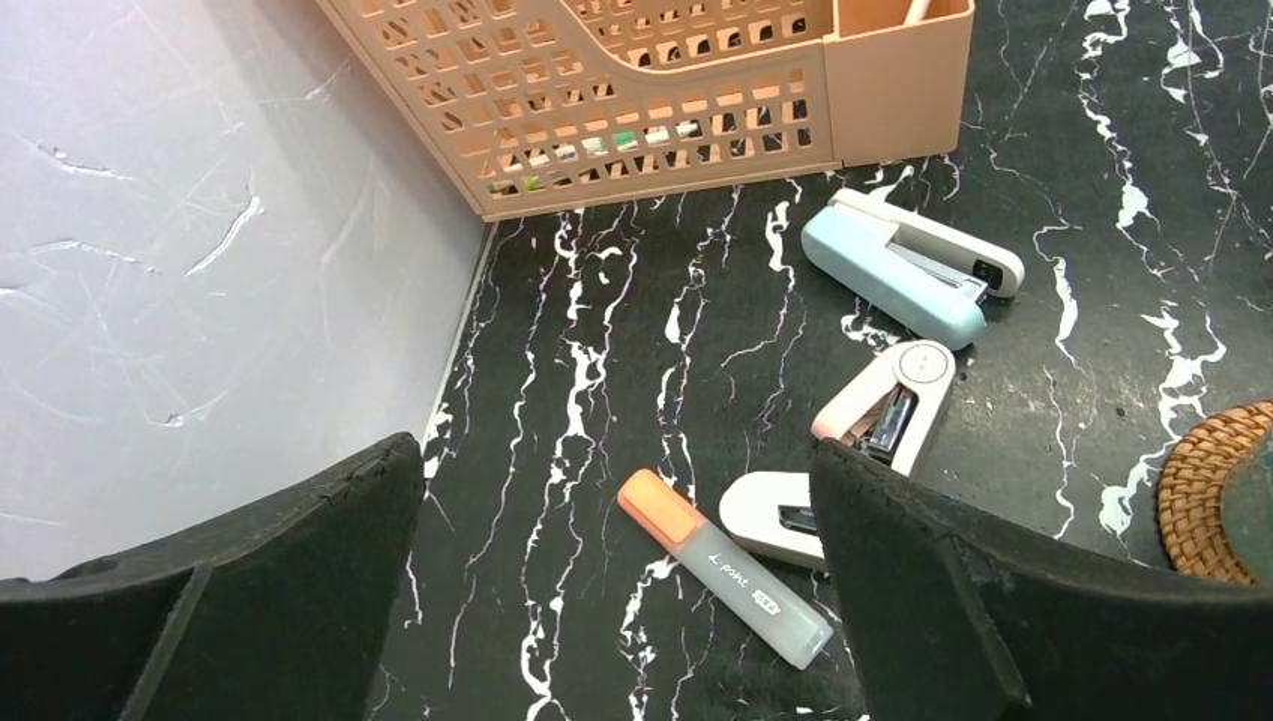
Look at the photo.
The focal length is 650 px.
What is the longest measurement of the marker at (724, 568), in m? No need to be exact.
around 0.11 metres
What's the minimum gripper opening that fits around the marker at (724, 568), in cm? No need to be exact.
around 2 centimetres
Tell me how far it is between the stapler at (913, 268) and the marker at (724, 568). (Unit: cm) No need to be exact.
around 17 centimetres
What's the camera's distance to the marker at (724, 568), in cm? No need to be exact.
around 29 centimetres
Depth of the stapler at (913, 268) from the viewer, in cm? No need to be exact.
around 31 centimetres
